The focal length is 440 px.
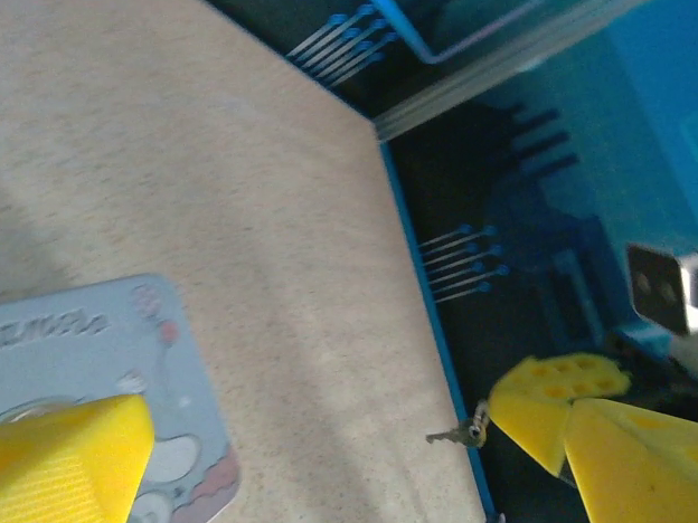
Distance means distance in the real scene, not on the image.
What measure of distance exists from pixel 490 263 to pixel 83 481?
29.41 inches

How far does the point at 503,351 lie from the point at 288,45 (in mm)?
591

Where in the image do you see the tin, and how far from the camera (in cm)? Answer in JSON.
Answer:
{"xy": [128, 339], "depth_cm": 21.0}

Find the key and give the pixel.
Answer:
(458,435)

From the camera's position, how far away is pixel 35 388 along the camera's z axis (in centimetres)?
17.1

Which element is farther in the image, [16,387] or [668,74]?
[668,74]

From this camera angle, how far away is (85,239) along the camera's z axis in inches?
11.31

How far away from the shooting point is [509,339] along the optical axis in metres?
0.73

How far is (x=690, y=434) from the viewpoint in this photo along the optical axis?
7.2 centimetres

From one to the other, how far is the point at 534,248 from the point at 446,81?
0.34m

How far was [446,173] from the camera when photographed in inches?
32.08

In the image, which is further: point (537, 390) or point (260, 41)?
point (260, 41)

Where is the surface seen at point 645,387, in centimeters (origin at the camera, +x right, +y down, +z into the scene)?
(13.6, 5.8, 19.7)

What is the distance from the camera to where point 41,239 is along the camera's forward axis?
26.4 centimetres

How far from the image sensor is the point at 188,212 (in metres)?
0.37

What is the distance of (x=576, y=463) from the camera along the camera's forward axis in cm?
9.0

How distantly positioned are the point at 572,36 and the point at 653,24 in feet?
0.37

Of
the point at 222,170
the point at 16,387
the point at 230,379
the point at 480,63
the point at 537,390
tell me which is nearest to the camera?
the point at 16,387

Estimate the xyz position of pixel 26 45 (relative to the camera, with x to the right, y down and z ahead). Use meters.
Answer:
(-0.223, -0.149, 0.298)
